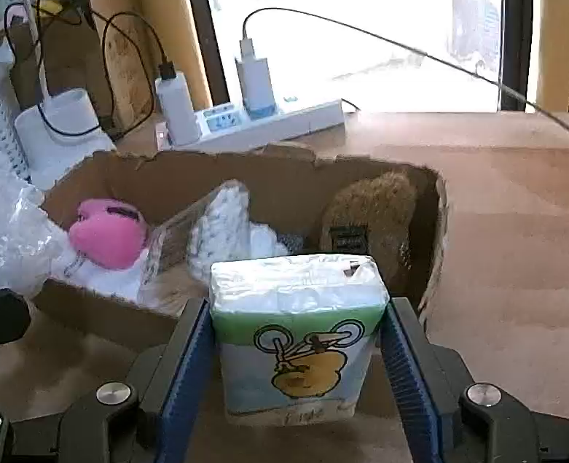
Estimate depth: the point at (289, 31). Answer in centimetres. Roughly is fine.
Maybe 203 cm.

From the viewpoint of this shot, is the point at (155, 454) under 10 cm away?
Yes

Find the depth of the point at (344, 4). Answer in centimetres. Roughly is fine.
191 cm or so.

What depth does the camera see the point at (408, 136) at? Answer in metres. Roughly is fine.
It's 0.41 m away.

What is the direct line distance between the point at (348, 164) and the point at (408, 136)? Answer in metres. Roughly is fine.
About 0.18 m.

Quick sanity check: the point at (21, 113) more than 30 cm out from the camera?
Yes

